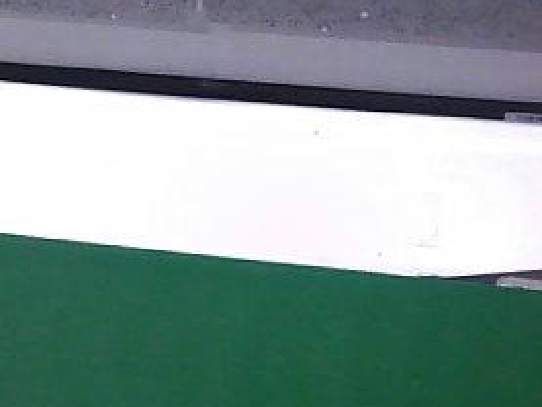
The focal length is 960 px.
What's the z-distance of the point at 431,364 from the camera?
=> 13.7 in
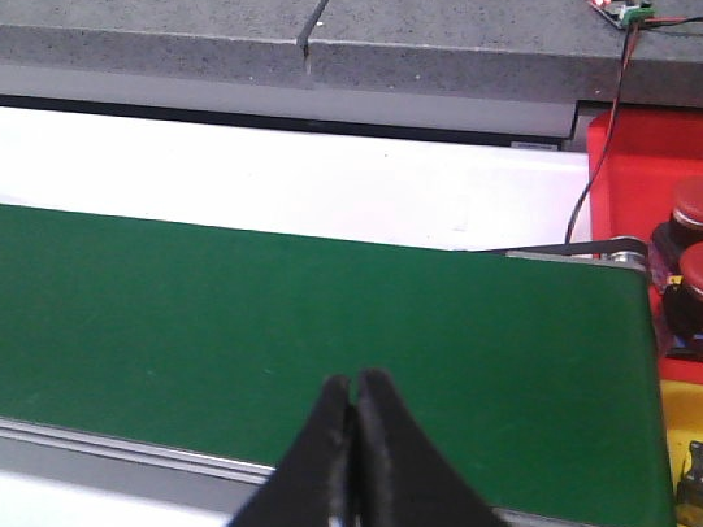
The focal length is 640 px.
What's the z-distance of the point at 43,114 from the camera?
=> 25.1 in
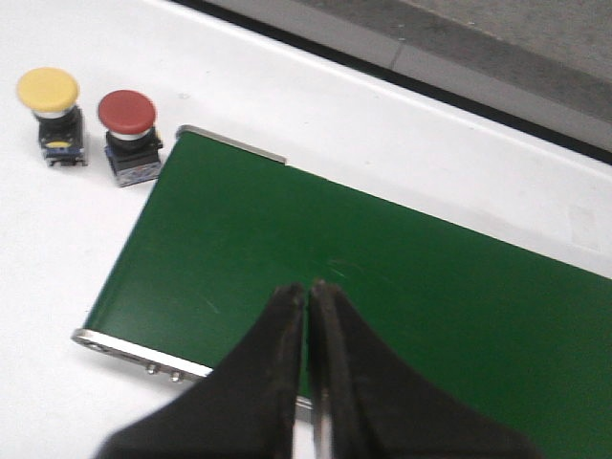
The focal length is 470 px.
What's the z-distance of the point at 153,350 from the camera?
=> 10.2 in
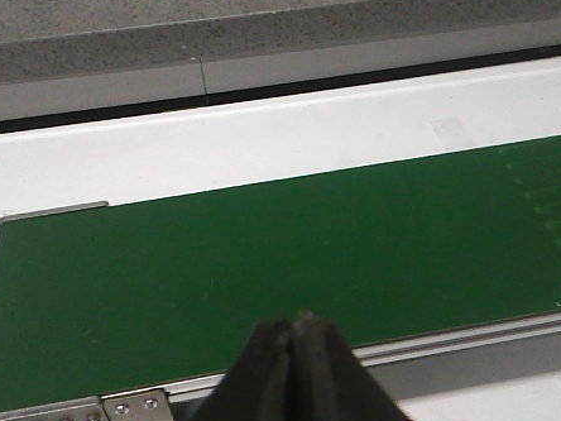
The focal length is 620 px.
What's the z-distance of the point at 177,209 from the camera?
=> 17.3 in
